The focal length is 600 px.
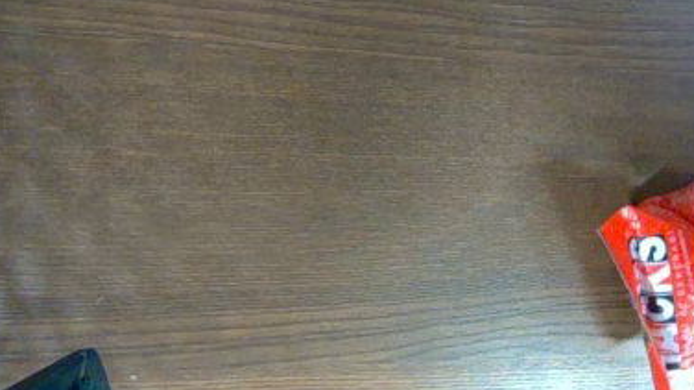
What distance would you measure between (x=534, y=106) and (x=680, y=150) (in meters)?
0.097

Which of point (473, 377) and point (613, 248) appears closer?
point (613, 248)

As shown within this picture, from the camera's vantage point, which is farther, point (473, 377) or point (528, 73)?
point (473, 377)

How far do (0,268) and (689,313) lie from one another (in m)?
0.361

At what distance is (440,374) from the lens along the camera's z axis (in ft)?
1.143

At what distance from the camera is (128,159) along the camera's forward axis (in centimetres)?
31.6

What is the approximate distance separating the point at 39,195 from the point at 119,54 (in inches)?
3.18

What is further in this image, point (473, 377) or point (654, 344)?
point (473, 377)

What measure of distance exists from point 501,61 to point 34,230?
257mm

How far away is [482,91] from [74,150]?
0.213 meters

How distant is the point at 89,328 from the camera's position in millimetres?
329

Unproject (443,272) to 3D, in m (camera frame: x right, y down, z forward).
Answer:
(0.056, 0.044, 0.339)

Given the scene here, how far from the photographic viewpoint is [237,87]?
12.35 inches

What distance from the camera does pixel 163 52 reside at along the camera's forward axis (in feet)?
1.012

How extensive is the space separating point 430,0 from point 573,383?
24.1cm

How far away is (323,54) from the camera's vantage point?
1.030 ft

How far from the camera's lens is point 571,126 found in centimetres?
33.0

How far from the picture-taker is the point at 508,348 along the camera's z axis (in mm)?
349

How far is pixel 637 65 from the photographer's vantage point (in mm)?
327

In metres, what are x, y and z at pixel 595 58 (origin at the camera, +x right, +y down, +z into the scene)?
(0.141, -0.078, 0.325)

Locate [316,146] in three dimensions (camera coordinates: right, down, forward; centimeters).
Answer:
(-1.5, -2.6, 32.2)
